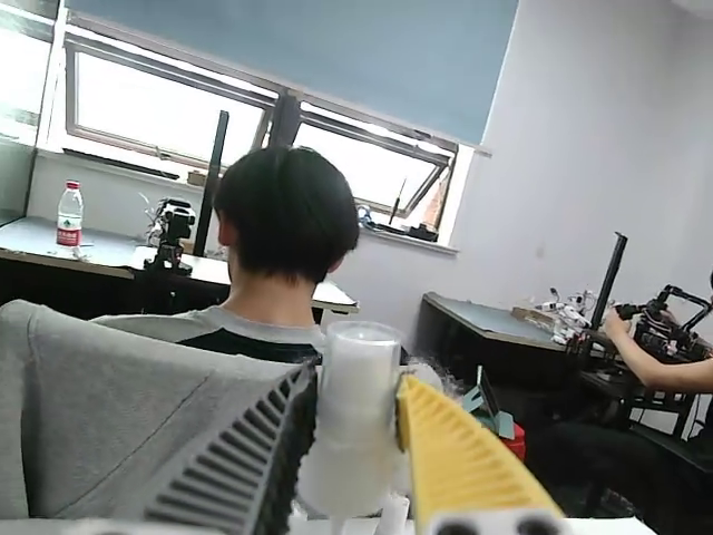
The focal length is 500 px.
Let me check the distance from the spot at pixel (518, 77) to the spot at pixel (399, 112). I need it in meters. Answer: 0.69 m
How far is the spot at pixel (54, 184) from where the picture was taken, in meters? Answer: 1.89 m
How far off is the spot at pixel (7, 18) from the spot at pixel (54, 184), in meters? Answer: 0.62 m
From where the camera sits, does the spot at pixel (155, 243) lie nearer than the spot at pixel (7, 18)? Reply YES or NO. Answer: YES
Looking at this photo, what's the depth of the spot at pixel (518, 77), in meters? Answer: 2.47 m
